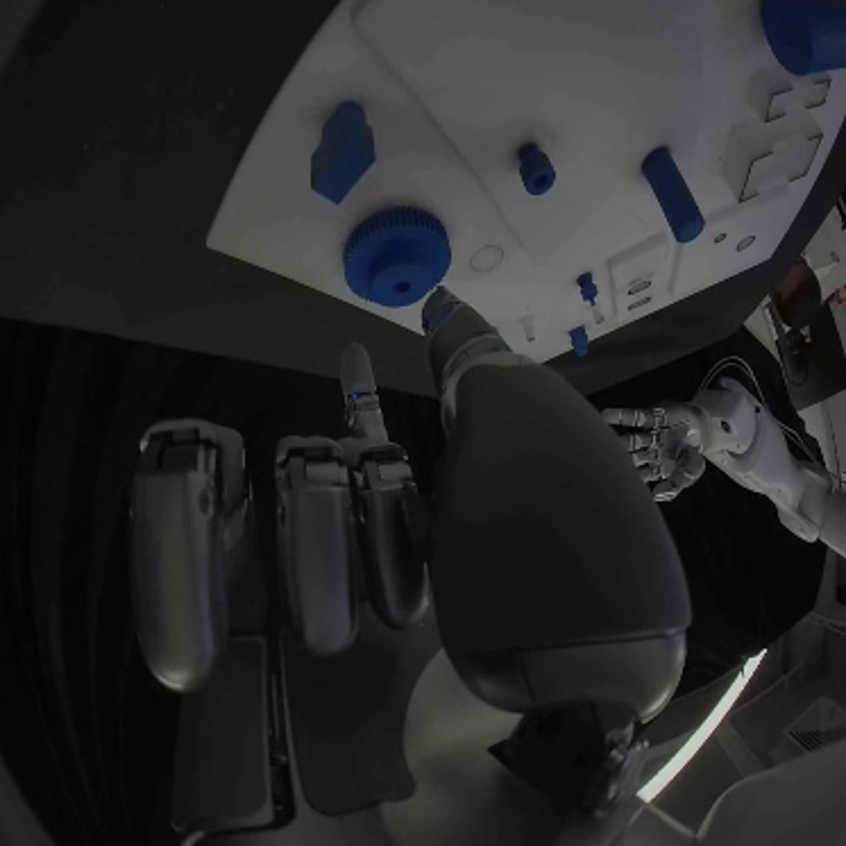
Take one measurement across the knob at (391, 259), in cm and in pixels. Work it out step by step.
True span ≈ 5.7 cm
Edge pixels: (356, 295), (435, 216)
Apparent span = √((435 − 356)² + (295 − 216)²) = 112 px
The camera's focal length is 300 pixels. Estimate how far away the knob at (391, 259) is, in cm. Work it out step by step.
Distance = focal length × true span / apparent span = 300 × 5.7 / 112 = 15.3 cm
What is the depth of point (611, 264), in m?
0.211
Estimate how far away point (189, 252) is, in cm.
12.7
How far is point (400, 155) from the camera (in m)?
0.115
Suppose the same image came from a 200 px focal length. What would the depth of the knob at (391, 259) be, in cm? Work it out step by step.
Distance = focal length × true span / apparent span = 200 × 5.7 / 112 = 10.2 cm
